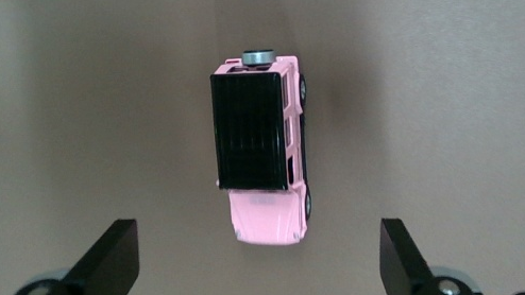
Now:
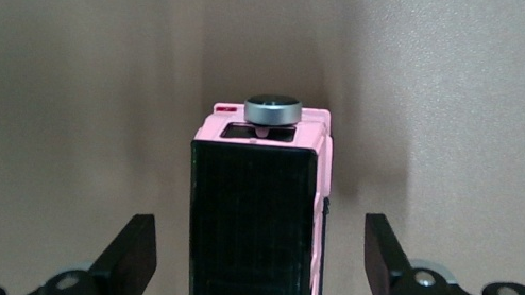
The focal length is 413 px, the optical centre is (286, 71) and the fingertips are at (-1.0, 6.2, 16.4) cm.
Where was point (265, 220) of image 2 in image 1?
[255, 114]
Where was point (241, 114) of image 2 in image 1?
[241, 62]
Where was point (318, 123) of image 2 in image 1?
[286, 62]
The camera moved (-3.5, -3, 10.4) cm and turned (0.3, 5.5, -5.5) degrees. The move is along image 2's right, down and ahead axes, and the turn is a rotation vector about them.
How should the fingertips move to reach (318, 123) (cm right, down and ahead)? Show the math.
Same point in image 1: (286, 62)
Lens distortion: small
With the camera's turn undone = (286, 62) rotated by (-0.3, -5.5, 5.5) degrees = (247, 62)
Parallax in x = 247 - 318 = -71 px
Pixels from centre = 247 - 286 = -39 px
Depth = (focal length * move right - pixels from centre * move ahead) / parallax = (413 * (-3.5) - (-39) * 10.4) / (-71) = (-1445.5 - (-405.6)) / (-71) = -1039.9 / (-71) = 14.6 cm
Right of the camera = (x - centre x) * depth / focal length = (318 - 286) * 14.6 / 413 = 1.1 cm
Down from the camera = (y - centre y) * depth / focal length = (123 - 71) * 14.6 / 413 = 1.8 cm
From the fingertips = (right, down, depth) - fingertips = (1.1, 1.8, 14.6) - (-1.0, 6.2, 16.4) = (2.1, -4.4, -1.8) cm
Between the fingers? no
